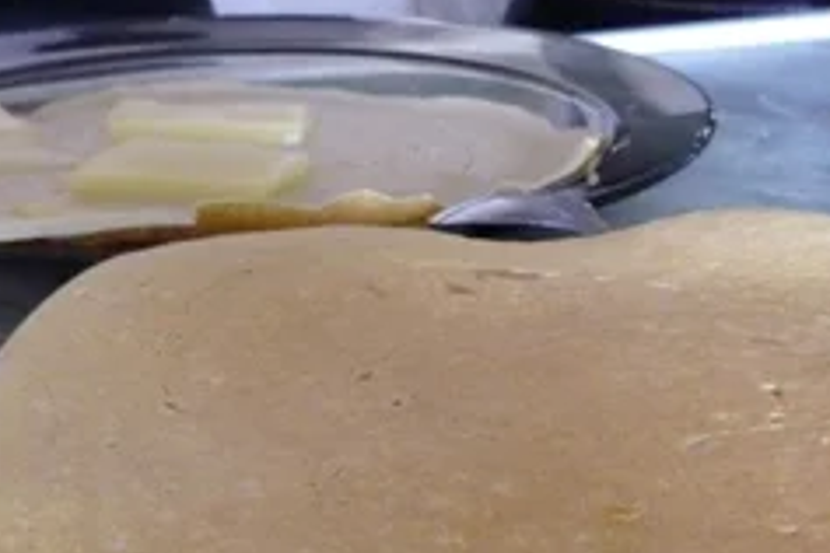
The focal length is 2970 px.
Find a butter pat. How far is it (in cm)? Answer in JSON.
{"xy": [187, 173], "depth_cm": 65.1}
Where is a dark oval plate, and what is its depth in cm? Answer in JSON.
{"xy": [243, 54], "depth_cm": 79.7}
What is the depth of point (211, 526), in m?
0.486
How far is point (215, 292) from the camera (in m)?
0.544
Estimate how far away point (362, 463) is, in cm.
50.0
